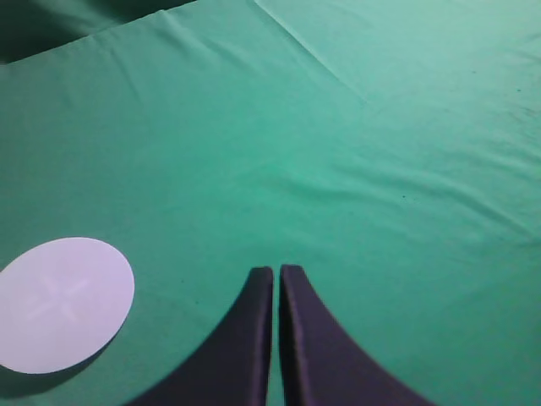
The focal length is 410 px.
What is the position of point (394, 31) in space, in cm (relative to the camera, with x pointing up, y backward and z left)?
(20.5, -54.8, -16.2)

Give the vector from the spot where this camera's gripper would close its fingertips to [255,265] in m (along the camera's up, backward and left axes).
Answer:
(-0.034, -0.236, 0.015)

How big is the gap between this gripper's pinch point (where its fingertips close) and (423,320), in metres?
0.235

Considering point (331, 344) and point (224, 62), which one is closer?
point (331, 344)

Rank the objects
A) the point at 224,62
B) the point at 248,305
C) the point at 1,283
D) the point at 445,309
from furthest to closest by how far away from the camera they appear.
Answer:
the point at 224,62, the point at 1,283, the point at 445,309, the point at 248,305

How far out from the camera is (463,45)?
515mm

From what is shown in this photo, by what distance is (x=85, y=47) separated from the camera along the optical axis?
59.6 cm

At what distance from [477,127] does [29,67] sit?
57.3 cm

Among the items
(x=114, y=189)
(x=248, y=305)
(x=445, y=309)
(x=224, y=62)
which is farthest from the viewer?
(x=224, y=62)

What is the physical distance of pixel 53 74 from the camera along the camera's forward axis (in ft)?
1.843

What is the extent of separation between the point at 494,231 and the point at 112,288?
1.068ft

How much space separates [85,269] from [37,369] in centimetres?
8.4

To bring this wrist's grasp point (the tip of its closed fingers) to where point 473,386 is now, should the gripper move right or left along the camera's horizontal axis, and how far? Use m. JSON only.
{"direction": "right", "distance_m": 0.136}

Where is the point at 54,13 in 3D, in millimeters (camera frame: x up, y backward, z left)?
(246, -589, 303)

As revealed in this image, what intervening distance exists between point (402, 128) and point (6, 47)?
0.547 meters

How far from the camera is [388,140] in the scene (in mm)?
430

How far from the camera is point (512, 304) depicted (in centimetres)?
31.7

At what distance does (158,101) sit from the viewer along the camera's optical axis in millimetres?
507

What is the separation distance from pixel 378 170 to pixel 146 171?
0.237 meters

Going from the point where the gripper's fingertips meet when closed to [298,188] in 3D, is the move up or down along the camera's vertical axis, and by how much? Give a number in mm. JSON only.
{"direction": "up", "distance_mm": 32}

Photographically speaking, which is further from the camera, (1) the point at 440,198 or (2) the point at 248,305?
(1) the point at 440,198

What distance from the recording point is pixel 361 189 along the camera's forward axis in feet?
1.294

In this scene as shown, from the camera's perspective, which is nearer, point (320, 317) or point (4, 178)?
point (320, 317)

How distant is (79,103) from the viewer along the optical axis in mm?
518

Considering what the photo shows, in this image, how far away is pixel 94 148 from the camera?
46.5 cm

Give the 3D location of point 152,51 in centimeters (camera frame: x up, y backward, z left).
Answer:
(18.8, -57.4, 16.2)

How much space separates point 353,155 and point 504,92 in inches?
7.37
